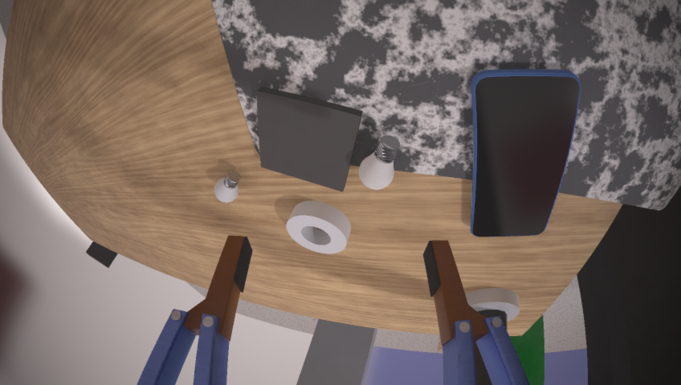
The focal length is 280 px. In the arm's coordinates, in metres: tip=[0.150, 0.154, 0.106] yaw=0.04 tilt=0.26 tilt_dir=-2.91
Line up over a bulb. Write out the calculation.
Bulb: pixel (380, 164)
Where the gripper would land: (374, 133)
Offset right in the picture ~ 0.009 m
Offset up in the picture ~ -0.009 m
Picture right, in the arm's axes = (cos(yaw), sin(yaw)) = (cos(0.04), sin(0.04)) = (0.999, 0.040)
Picture up, in the arm's axes = (-sin(yaw), cos(yaw)) = (-0.040, 0.999)
Move = offset right * picture right + offset up * picture up = 0.009 * (0.999, 0.040) + (-0.009) * (-0.040, 0.999) = (0.009, -0.009) m
Target = tip + move = (0.150, 0.154) + (0.009, -0.009) = (0.159, 0.145) m
Distance to move = sqrt(0.009**2 + (-0.009)**2) = 0.013 m
Lined up before the move (within 0.02 m)? 0.013 < 0.02, so yes
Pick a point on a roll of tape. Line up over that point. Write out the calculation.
Roll of tape: pixel (323, 220)
Where the gripper would land: (374, 133)
Offset right in the picture ~ -0.035 m
Offset up in the picture ~ -0.094 m
Picture right, in the arm's axes = (cos(yaw), sin(yaw)) = (cos(0.04), sin(0.04)) = (0.999, 0.040)
Picture up, in the arm's axes = (-sin(yaw), cos(yaw)) = (-0.040, 0.999)
Move = offset right * picture right + offset up * picture up = -0.035 * (0.999, 0.040) + (-0.094) * (-0.040, 0.999) = (-0.031, -0.095) m
Target = tip + move = (0.150, 0.154) + (-0.031, -0.095) = (0.119, 0.059) m
Distance to move = sqrt((-0.031)**2 + (-0.095)**2) = 0.100 m
Lined up before the move (within 0.02 m)? 0.100 >= 0.02, so no
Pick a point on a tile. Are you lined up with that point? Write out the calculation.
Tile: pixel (306, 137)
Where the gripper would land: (374, 133)
Offset right in the picture ~ -0.048 m
Offset up in the picture ~ -0.008 m
Picture right, in the arm's axes = (cos(yaw), sin(yaw)) = (cos(0.04), sin(0.04)) = (0.999, 0.040)
Picture up, in the arm's axes = (-sin(yaw), cos(yaw)) = (-0.040, 0.999)
Move = offset right * picture right + offset up * picture up = -0.048 * (0.999, 0.040) + (-0.008) * (-0.040, 0.999) = (-0.048, -0.010) m
Target = tip + move = (0.150, 0.154) + (-0.048, -0.010) = (0.102, 0.144) m
Distance to move = sqrt((-0.048)**2 + (-0.010)**2) = 0.049 m
Lined up (within 0.02 m)? 0.049 >= 0.02, so no
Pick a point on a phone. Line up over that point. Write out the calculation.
Phone: pixel (519, 147)
Where the gripper would land: (374, 133)
Offset right in the picture ~ 0.100 m
Offset up in the picture ~ 0.020 m, ignoring height (the point only appears below the landing spot because of the viewpoint)
Picture right, in the arm's axes = (cos(yaw), sin(yaw)) = (cos(0.04), sin(0.04)) = (0.999, 0.040)
Picture up, in the arm's axes = (-sin(yaw), cos(yaw)) = (-0.040, 0.999)
Move = offset right * picture right + offset up * picture up = 0.100 * (0.999, 0.040) + 0.020 * (-0.040, 0.999) = (0.099, 0.024) m
Target = tip + move = (0.150, 0.154) + (0.099, 0.024) = (0.249, 0.178) m
Distance to move = sqrt(0.099**2 + 0.024**2) = 0.102 m
Lined up before the move (within 0.02 m)? 0.102 >= 0.02, so no
